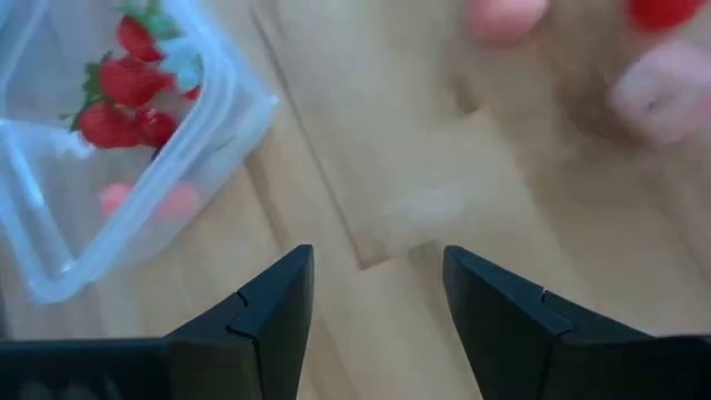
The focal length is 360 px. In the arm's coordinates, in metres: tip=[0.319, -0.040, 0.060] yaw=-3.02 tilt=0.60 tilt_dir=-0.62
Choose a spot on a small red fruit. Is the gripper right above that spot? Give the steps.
Small red fruit: pixel (134, 37)
Going straight down, the gripper lands at: (440, 242)
Gap right in the picture ≈ -0.173 m
Gap up in the picture ≈ 0.117 m
Picture right, in the arm's axes = (cos(yaw), sin(yaw)) = (cos(-3.02), sin(-3.02)) = (-0.993, -0.121)
Picture up, in the arm's axes = (-sin(yaw), cos(yaw)) = (0.121, -0.993)
Move = gap right × picture right + gap up × picture up = -0.173 × (-0.993, -0.121) + 0.117 × (0.121, -0.993) = (0.186, -0.095) m
Target = tip + move = (0.319, -0.040) + (0.186, -0.095) = (0.505, -0.135) m
Distance to move = √(0.186² + (-0.095)²) = 0.209 m
Lined up (within 0.02 m)? 0.209 ≥ 0.02, so no
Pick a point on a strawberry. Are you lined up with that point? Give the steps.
Strawberry: pixel (131, 82)
Going straight down, the gripper lands at: (440, 242)
Gap right in the picture ≈ -0.184 m
Gap up in the picture ≈ 0.093 m
Picture right, in the arm's axes = (cos(yaw), sin(yaw)) = (cos(-3.02), sin(-3.02)) = (-0.993, -0.121)
Picture up, in the arm's axes = (-sin(yaw), cos(yaw)) = (0.121, -0.993)
Move = gap right × picture right + gap up × picture up = -0.184 × (-0.993, -0.121) + 0.093 × (0.121, -0.993) = (0.194, -0.070) m
Target = tip + move = (0.319, -0.040) + (0.194, -0.070) = (0.513, -0.110) m
Distance to move = √(0.194² + (-0.070)²) = 0.206 m
Lined up (within 0.02 m)? 0.206 ≥ 0.02, so no
